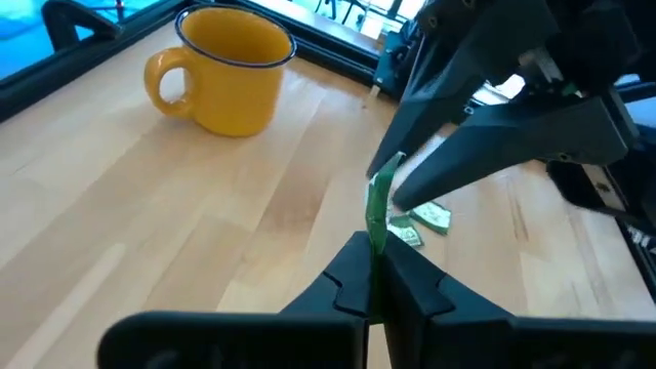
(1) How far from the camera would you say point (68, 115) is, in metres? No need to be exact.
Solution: 0.32 m.
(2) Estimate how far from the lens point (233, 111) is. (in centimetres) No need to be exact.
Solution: It's roughly 33 cm from the lens.
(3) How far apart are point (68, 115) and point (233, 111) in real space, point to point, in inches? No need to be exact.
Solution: I'd say 6 in.
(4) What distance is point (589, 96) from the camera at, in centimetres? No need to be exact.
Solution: 12 cm or so.
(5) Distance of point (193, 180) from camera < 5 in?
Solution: No
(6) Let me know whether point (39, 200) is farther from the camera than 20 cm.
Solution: Yes
